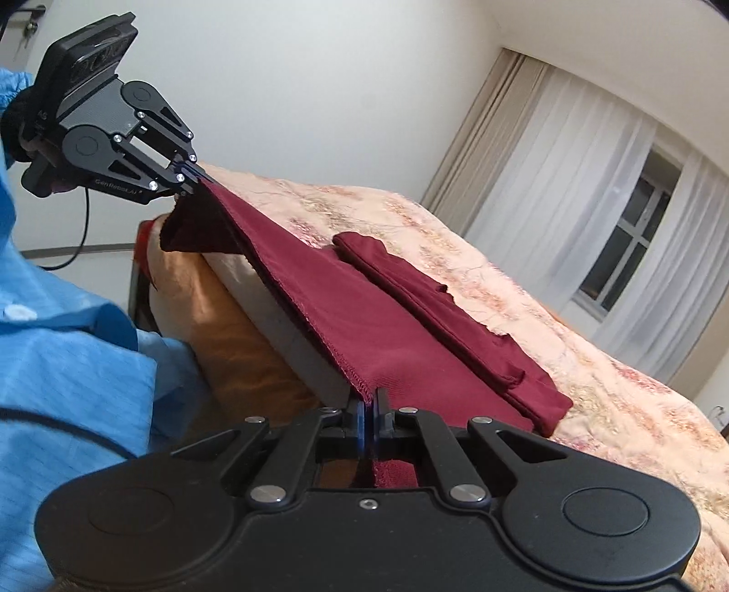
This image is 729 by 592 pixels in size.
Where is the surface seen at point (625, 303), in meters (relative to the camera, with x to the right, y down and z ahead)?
(2.124, -0.083, 2.251)

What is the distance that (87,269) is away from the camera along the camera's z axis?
3.715 ft

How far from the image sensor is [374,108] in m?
1.948

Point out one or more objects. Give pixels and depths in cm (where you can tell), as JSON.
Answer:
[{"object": "dark red garment", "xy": [387, 328]}, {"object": "window", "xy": [629, 246]}, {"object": "orange sheet", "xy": [235, 341], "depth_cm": 42.8}, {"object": "flowered bedspread", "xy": [486, 292], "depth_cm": 84.2}]

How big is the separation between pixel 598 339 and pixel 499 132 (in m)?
2.020

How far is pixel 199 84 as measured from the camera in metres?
1.097

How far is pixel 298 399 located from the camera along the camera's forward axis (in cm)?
38.2

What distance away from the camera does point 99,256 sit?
4.067 feet

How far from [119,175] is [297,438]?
0.214 metres

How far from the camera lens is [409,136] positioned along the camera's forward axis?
239.1cm

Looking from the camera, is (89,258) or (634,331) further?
(634,331)

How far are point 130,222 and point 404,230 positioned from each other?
1.349 meters

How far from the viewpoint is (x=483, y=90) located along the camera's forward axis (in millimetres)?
2606

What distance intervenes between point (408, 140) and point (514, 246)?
1284 mm

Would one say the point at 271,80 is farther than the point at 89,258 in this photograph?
Yes

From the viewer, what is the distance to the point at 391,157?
2.407 metres

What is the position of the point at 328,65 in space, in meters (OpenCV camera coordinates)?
(-0.224, -1.346, 1.483)

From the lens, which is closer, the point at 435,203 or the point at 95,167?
the point at 95,167
